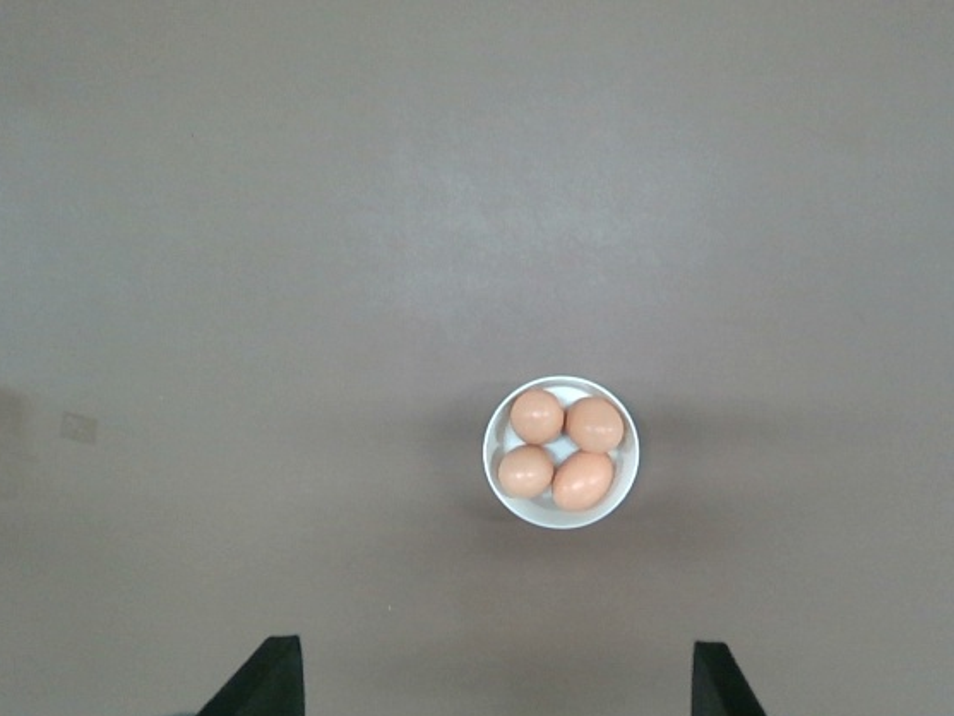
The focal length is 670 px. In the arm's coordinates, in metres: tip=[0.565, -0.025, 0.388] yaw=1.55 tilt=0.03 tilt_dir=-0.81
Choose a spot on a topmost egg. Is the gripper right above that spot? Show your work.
Topmost egg: pixel (536, 415)
Going straight down, the gripper lands at: (536, 432)
Offset right in the picture ≈ 0.001 m
Offset up in the picture ≈ 0.013 m
Picture right, in the arm's axes = (cos(yaw), sin(yaw)) = (cos(1.55), sin(1.55)) = (0.021, 1.000)
Picture up, in the arm's axes = (-sin(yaw), cos(yaw)) = (-1.000, 0.021)
Move = offset right × picture right + offset up × picture up = 0.001 × (0.021, 1.000) + 0.013 × (-1.000, 0.021) = (-0.013, 0.001) m
Target = tip + move = (0.565, -0.025) + (-0.013, 0.001) = (0.552, -0.024) m
Distance to move = √((-0.013)² + 0.001²) = 0.013 m
Lined up (within 0.02 m)? 0.013 < 0.02, so yes
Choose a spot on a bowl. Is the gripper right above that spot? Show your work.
Bowl: pixel (540, 513)
Going straight down, the gripper lands at: (536, 432)
Offset right in the picture ≈ 0.001 m
Offset up in the picture ≈ -0.067 m
Picture right, in the arm's axes = (cos(yaw), sin(yaw)) = (cos(1.55), sin(1.55)) = (0.021, 1.000)
Picture up, in the arm's axes = (-sin(yaw), cos(yaw)) = (-1.000, 0.021)
Move = offset right × picture right + offset up × picture up = 0.001 × (0.021, 1.000) + (-0.067) × (-1.000, 0.021) = (0.067, 0.000) m
Target = tip + move = (0.565, -0.025) + (0.067, 0.000) = (0.632, -0.025) m
Distance to move = √(0.067² + 0.000²) = 0.067 m
Lined up (within 0.02 m)? 0.067 ≥ 0.02, so no
